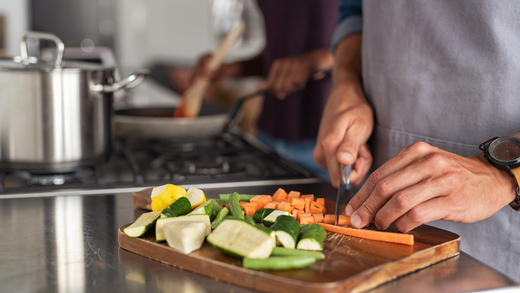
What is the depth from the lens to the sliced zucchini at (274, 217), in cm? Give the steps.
Edge pixels: (262, 223), (287, 211)
True size parallel to the image plane ≈ 4.6 cm
Size in pixels = √((287 - 262)² + (223 - 211)²) = 28 px
Focal length ≈ 500 px
Distance = focal length · true size / size in pixels = 500 · 4.6 / 28 = 82.1 cm
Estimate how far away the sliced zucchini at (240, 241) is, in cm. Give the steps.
Edge pixels: (213, 230), (272, 249)
True size parallel to the image plane ≈ 8.7 cm
Size in pixels = √((272 - 213)² + (249 - 230)²) = 62 px
Distance = focal length · true size / size in pixels = 500 · 8.7 / 62 = 70.2 cm
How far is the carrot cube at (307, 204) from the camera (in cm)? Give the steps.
Edge pixels: (307, 194), (307, 212)
True size parallel to the image plane ≈ 3.4 cm
Size in pixels = 212 - 194 = 18 px
Distance = focal length · true size / size in pixels = 500 · 3.4 / 18 = 94.4 cm
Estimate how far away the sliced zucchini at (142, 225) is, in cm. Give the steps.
Edge pixels: (128, 236), (160, 210)
True size parallel to the image plane ≈ 6.5 cm
Size in pixels = √((160 - 128)² + (236 - 210)²) = 41 px
Distance = focal length · true size / size in pixels = 500 · 6.5 / 41 = 79.3 cm
